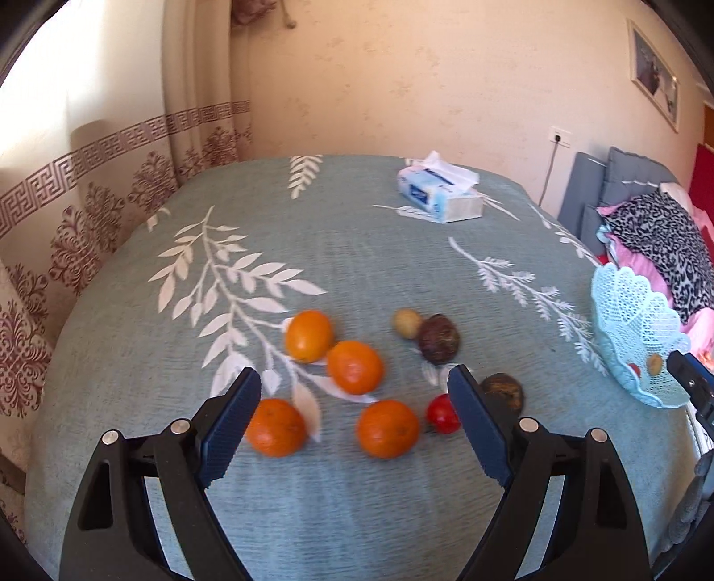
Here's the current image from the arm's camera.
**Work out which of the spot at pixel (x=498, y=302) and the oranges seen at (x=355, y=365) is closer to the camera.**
the oranges seen at (x=355, y=365)

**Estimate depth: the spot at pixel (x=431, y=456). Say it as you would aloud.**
one hundred fifty-seven millimetres

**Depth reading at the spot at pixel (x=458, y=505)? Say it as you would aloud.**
one hundred twenty-eight millimetres

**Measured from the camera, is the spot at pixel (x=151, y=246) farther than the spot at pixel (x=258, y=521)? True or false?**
true

